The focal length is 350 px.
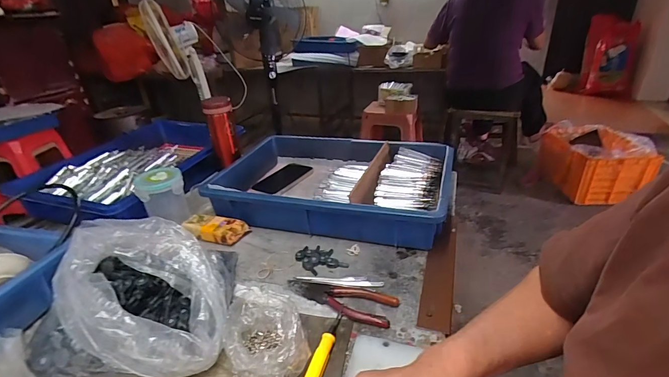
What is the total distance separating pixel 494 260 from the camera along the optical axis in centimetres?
133.3

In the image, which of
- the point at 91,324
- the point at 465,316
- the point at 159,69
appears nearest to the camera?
the point at 91,324

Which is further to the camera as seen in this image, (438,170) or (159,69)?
(159,69)

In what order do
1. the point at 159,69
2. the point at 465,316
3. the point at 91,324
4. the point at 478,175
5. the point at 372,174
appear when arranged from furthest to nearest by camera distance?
the point at 159,69 → the point at 478,175 → the point at 465,316 → the point at 372,174 → the point at 91,324

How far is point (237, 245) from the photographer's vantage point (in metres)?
0.59

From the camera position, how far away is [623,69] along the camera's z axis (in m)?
2.13

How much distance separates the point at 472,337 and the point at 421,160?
41.6cm

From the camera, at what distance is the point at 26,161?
5.108 feet

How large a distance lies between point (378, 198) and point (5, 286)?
0.52 m

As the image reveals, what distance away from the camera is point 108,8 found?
2.25 metres

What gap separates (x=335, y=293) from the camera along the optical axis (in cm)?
46.7

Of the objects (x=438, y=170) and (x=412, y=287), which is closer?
(x=412, y=287)

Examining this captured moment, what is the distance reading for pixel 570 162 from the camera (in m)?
1.48

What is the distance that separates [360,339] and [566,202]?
4.999 feet

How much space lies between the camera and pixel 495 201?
1.70 m

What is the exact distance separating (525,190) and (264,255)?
154.2 centimetres

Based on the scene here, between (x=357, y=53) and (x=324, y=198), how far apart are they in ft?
4.25

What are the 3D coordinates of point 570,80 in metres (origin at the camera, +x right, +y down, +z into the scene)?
(1.575, -0.721, 2.310)

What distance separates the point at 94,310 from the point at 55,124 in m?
1.72

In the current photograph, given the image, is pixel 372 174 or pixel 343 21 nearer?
pixel 372 174

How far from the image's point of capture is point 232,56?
75.72 inches

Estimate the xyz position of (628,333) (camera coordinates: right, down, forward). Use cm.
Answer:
(18.0, 8.9, 21.2)

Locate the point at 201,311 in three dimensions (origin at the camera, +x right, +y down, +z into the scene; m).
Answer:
(-0.151, 0.140, 0.396)
